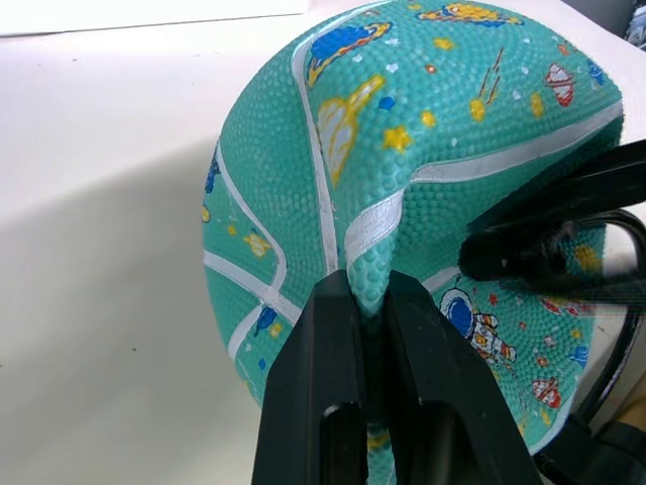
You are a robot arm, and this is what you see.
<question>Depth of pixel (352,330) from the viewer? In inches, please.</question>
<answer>2.6</answer>
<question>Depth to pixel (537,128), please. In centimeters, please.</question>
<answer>10.4</answer>
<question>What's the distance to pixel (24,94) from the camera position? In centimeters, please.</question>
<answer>27.4</answer>
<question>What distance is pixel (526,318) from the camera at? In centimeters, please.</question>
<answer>14.5</answer>
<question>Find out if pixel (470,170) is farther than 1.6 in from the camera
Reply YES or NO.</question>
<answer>YES</answer>
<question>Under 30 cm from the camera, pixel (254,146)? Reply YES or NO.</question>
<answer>YES</answer>
